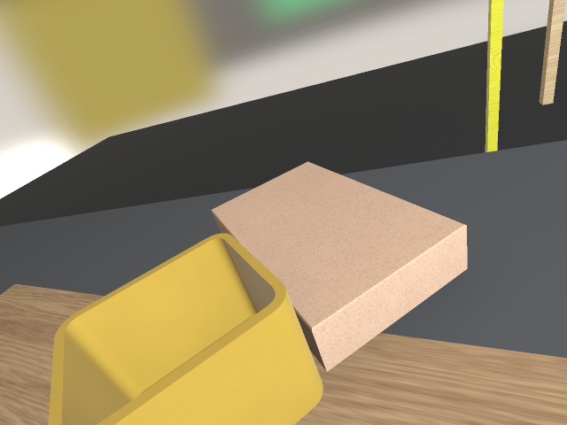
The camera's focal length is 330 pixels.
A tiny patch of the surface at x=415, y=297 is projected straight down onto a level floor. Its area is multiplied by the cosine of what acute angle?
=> About 90°.
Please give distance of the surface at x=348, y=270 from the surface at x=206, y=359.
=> About 3.7 inches.
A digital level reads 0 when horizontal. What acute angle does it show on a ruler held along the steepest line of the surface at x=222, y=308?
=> About 90°.
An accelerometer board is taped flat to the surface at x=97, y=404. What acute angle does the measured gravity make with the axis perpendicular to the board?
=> About 90°.
